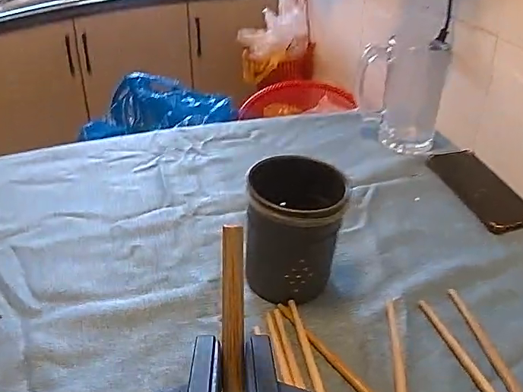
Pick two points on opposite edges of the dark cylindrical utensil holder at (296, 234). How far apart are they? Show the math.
Real size: about 12.4 cm
Edge pixels: (296, 304), (297, 156)
Size in the image = sqrt((297 - 296)^2 + (304 - 156)^2) = 148 px
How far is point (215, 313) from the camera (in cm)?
38.4
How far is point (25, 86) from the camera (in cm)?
137.9
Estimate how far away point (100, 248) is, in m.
0.451
